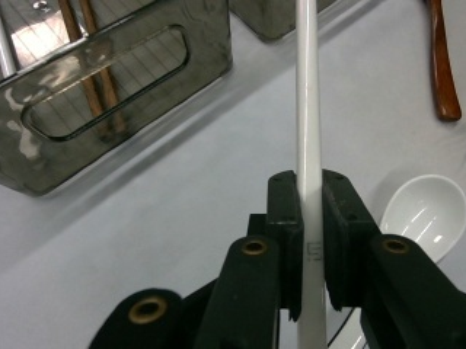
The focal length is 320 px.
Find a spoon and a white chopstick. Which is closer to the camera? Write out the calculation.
Spoon: pixel (425, 213), depth ≈ 18.0 cm
White chopstick: pixel (312, 319), depth ≈ 8.3 cm
Compare the depths: 8.3 < 18.0
Closer: white chopstick
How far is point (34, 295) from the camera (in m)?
0.16
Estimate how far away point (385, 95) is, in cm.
22.1
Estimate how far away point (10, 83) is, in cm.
12.1
